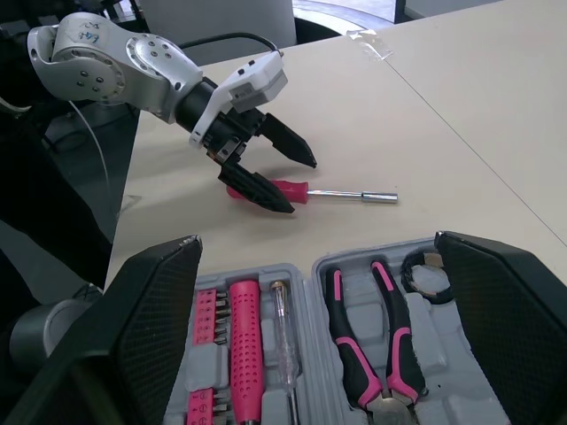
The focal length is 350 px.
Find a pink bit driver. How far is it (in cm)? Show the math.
Location: (244, 341)
Opposite edges: (230, 351), (262, 351)
Apparent span = 262 - 230 = 32 px
True span: about 2.2 cm
Distance = focal length * true span / apparent span = 350 * 2.2 / 32 = 24.1 cm
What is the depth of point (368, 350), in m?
0.24
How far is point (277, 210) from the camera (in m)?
0.33
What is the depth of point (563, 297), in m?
0.06
